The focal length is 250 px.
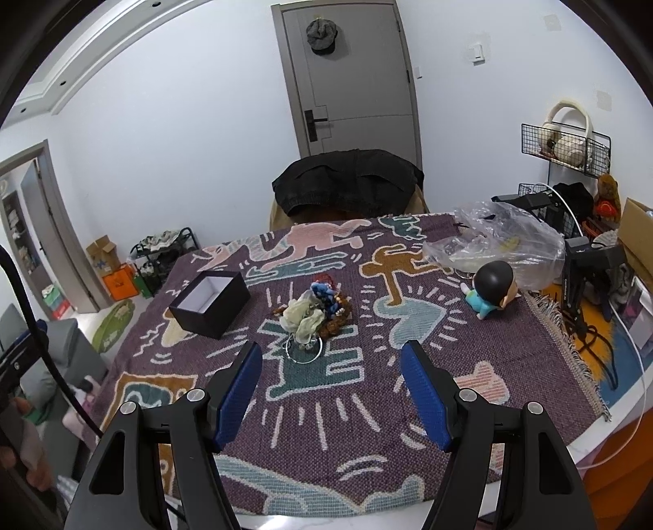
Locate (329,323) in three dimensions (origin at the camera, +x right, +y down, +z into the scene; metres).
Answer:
(-0.002, 0.060, 0.351)

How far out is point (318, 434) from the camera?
0.775ft

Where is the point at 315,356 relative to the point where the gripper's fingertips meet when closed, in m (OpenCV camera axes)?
(-0.021, 0.066, 0.200)

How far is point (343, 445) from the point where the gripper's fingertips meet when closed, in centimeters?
16.5

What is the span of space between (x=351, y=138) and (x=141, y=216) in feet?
6.140

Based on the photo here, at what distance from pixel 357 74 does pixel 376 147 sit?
0.569 metres

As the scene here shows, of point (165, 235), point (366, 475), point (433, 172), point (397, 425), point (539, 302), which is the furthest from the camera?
point (165, 235)

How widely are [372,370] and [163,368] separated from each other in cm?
33.8

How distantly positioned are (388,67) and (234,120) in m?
1.139

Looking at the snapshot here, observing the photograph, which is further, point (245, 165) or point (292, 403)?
point (245, 165)

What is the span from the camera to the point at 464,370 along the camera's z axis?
0.262 metres

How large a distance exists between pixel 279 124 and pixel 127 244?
5.925ft

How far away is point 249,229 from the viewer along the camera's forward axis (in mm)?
1910

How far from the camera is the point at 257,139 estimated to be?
150.9 centimetres

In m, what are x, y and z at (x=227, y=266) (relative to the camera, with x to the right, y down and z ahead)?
(-0.253, -0.035, 0.581)

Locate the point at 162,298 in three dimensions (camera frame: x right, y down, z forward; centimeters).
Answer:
(-40.4, 4.3, 50.7)

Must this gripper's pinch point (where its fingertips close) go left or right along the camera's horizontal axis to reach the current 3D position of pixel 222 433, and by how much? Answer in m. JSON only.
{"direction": "left", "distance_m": 0.035}

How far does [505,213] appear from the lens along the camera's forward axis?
0.378 metres

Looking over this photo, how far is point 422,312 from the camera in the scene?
1.177 ft

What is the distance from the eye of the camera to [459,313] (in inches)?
13.52

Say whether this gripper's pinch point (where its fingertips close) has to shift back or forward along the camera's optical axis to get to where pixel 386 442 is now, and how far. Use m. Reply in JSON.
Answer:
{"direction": "forward", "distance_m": 0.087}

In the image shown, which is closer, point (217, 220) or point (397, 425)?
point (397, 425)

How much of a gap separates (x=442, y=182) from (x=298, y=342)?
1.507 metres

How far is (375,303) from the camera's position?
394mm

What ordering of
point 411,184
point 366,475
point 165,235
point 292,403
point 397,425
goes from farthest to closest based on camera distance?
point 165,235 > point 411,184 > point 292,403 > point 397,425 > point 366,475

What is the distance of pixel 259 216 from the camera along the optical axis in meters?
1.855

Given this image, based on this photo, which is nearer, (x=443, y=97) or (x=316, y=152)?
(x=443, y=97)
